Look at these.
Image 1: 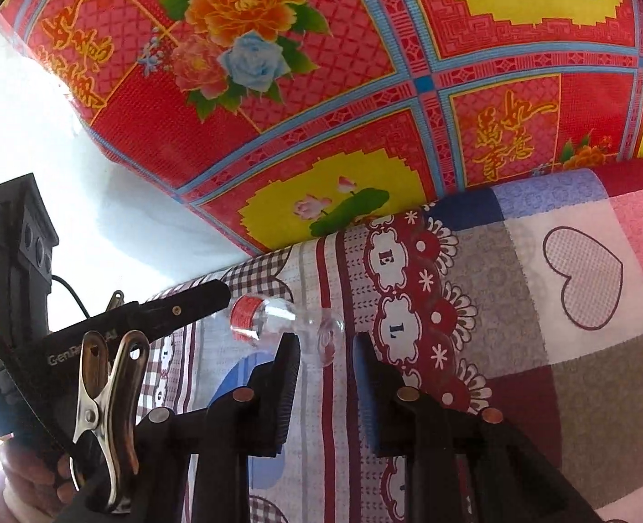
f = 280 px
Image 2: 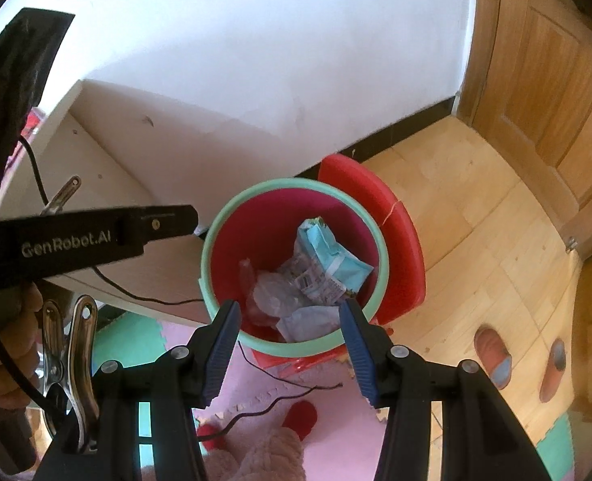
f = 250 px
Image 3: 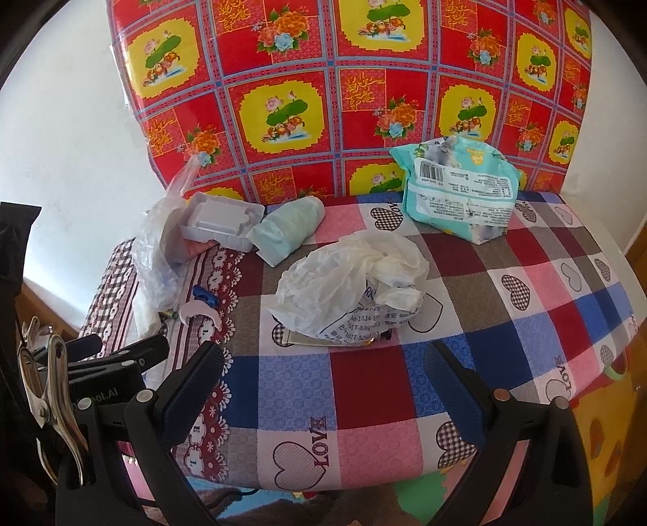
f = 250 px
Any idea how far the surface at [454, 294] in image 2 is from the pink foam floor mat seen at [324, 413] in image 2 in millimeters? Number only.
566

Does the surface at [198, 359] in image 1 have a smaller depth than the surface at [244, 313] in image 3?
yes

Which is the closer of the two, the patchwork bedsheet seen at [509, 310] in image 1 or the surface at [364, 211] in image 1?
patchwork bedsheet seen at [509, 310] in image 1

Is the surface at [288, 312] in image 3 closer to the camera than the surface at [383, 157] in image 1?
no

